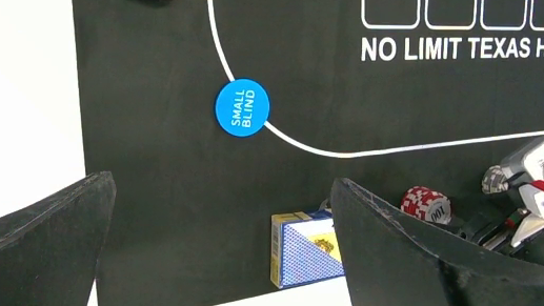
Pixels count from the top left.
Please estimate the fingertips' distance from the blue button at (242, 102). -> roughly 21.8 centimeters
